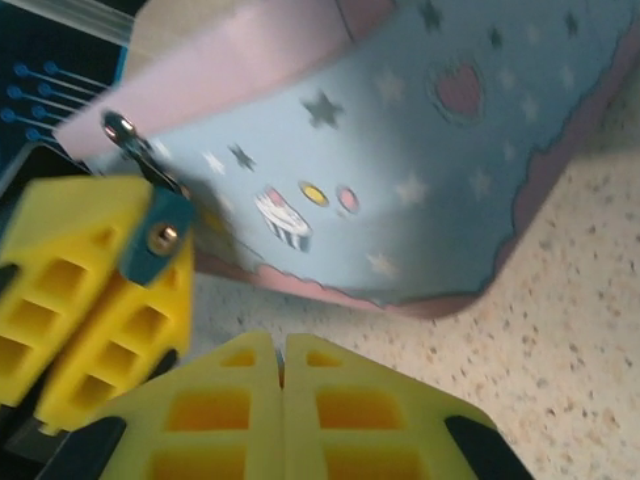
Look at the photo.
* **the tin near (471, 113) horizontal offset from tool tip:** 1.5in to the right
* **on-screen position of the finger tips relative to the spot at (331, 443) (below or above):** above
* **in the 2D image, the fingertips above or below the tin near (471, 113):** below
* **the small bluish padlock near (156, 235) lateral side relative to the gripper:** left
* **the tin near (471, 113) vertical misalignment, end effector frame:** 1.5in up
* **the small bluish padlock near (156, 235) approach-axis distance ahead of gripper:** 1.6in
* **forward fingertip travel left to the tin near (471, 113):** 1.2in
